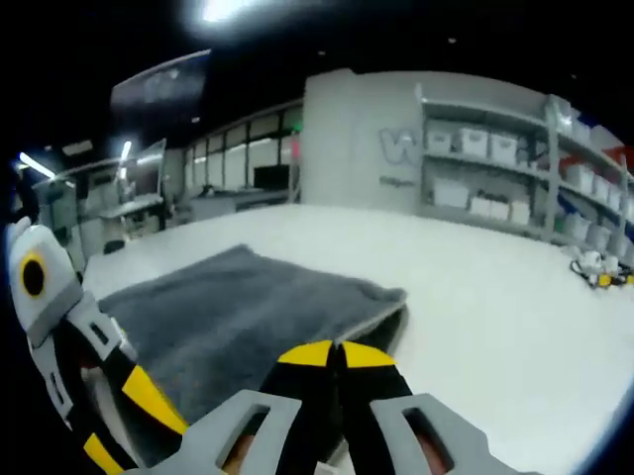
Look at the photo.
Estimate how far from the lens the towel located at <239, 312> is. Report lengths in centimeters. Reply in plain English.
The towel located at <239, 312> has a depth from the camera of 23.2cm.
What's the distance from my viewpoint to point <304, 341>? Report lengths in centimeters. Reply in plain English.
The camera is separated from point <304, 341> by 18.9cm.
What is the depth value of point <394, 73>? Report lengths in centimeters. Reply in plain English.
The z-distance from the camera to point <394, 73> is 206.6cm.
